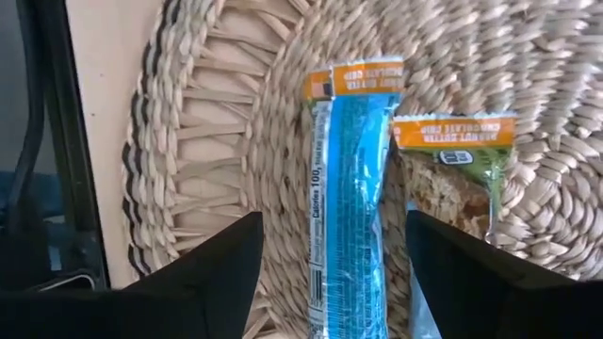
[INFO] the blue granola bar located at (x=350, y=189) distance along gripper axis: 1.0 centimeters
